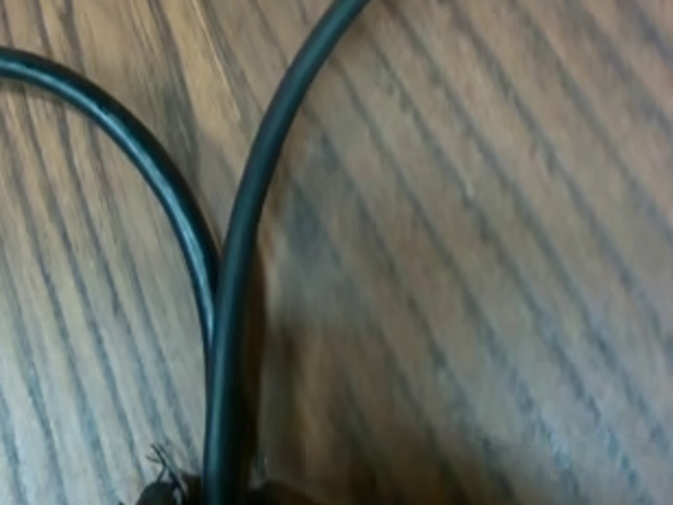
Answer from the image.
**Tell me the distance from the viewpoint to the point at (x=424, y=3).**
Looks like 111 mm.

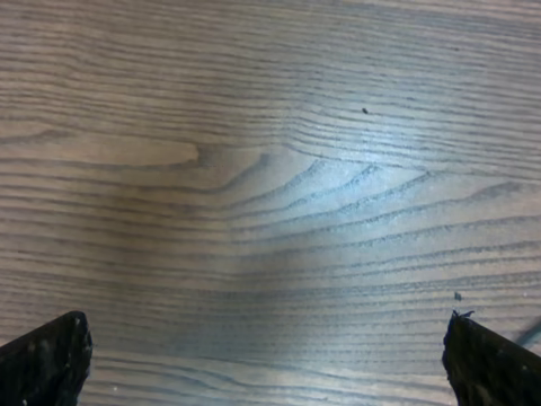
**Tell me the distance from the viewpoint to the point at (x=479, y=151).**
Looks like 211 mm.

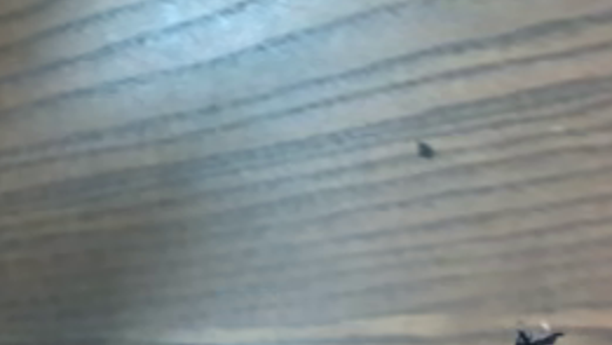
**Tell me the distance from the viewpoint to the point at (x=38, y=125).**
Looks like 193 mm.

